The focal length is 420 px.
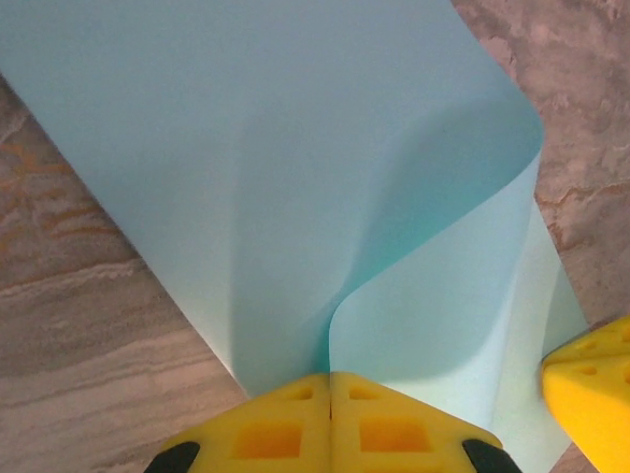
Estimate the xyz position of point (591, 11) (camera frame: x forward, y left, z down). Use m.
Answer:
(0.132, -0.089, -0.072)

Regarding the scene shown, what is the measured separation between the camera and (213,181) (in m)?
0.084

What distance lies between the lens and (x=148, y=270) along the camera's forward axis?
0.268 ft

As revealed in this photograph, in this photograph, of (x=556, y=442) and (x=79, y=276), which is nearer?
(x=79, y=276)

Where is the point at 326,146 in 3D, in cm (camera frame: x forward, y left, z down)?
(9.4, -0.3, -2.0)

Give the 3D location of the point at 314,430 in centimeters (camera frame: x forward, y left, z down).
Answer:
(6.6, 0.0, 3.0)

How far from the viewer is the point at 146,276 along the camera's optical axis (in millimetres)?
82

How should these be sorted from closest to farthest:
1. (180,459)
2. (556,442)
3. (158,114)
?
(180,459) → (158,114) → (556,442)

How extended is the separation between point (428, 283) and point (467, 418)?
41 mm

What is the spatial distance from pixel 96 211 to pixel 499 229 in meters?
0.099

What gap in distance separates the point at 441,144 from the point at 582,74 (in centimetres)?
6.4

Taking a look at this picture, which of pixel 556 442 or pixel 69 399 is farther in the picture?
pixel 556 442

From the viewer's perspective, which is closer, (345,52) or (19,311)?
(19,311)

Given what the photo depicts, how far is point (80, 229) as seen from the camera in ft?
0.251

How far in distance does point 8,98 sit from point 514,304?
13.0 cm

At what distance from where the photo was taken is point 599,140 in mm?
136

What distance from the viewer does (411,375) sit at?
0.337 ft

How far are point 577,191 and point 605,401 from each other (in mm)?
65

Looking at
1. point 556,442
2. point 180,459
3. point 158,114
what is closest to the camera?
point 180,459

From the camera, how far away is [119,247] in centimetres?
7.9

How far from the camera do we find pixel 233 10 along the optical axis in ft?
0.278

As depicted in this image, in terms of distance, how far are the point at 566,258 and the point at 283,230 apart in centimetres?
9.7

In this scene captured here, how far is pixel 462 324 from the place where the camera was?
0.359 feet
